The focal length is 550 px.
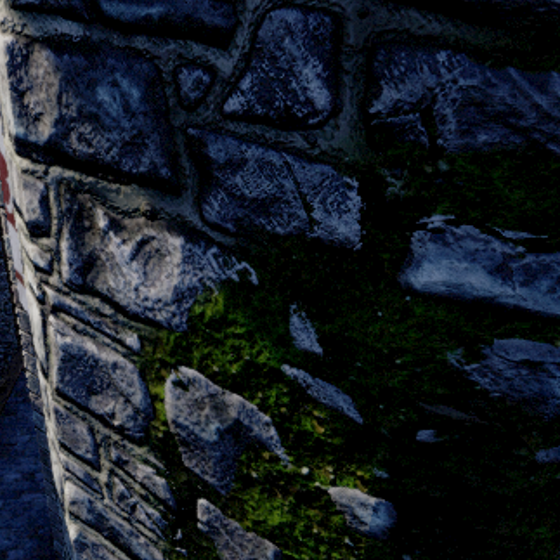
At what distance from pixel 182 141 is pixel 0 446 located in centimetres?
885

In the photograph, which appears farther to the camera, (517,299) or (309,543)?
(309,543)

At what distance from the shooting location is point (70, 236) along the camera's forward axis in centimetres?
299

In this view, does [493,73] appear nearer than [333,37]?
Yes

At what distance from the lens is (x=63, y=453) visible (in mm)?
3784

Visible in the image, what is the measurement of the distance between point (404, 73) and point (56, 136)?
181cm

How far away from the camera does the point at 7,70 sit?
115 inches

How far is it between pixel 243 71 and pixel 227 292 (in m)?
0.85

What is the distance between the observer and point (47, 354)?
11.5ft

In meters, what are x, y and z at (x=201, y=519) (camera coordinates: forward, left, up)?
(3.01, 0.42, -1.33)

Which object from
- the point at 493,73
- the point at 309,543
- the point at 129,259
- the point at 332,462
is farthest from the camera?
the point at 129,259

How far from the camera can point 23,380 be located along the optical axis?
11167mm

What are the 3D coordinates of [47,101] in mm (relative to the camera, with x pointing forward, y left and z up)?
(2789, 1043, 798)

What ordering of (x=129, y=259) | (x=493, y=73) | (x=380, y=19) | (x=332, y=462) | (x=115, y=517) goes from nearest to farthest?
1. (x=493, y=73)
2. (x=380, y=19)
3. (x=332, y=462)
4. (x=129, y=259)
5. (x=115, y=517)

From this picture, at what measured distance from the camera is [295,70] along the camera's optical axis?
1915 millimetres

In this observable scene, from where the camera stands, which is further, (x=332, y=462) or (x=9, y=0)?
(x=9, y=0)

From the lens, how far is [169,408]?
290 centimetres

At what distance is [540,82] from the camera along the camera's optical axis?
1.52 m

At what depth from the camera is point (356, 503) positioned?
2.26 meters

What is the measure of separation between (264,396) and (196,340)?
427 mm

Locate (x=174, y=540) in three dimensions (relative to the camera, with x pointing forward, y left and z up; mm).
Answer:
(3249, 617, -1565)

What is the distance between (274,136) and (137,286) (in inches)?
44.3

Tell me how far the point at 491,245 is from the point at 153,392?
1.94m
